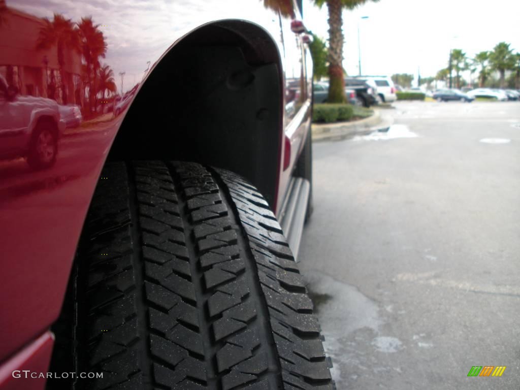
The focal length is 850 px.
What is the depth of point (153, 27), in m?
1.613
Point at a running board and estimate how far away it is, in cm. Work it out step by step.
Location: (294, 213)
Edge pixels: (294, 258), (298, 177)
Size in the image = sqrt((298 - 294)^2 + (258 - 177)^2) = 81 px
True size: about 29.6 cm
Distance from the camera = focal length * true size / size in the image = 850 * 29.6 / 81 = 310.6 cm
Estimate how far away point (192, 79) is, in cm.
217.4
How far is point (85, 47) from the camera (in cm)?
147.2
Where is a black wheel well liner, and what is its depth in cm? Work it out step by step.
Location: (213, 106)
Edge pixels: (108, 157), (281, 71)
Size in the image = sqrt((281 - 108)^2 + (157 - 71)^2) = 193 px
True size: about 50.2 cm
Distance from the camera = focal length * true size / size in the image = 850 * 50.2 / 193 = 221.1 cm
